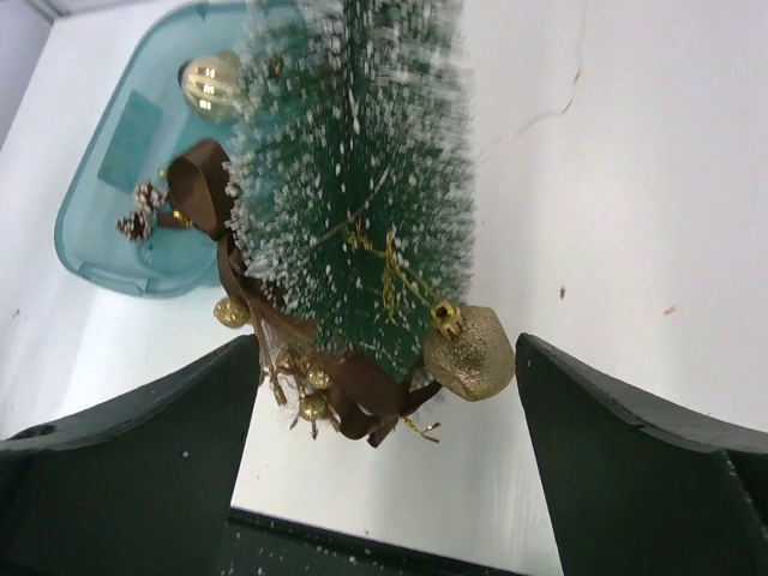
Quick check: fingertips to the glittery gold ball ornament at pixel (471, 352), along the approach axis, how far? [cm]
Around 1.3 centimeters.
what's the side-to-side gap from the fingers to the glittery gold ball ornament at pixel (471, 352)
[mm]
Right by 32 millimeters.
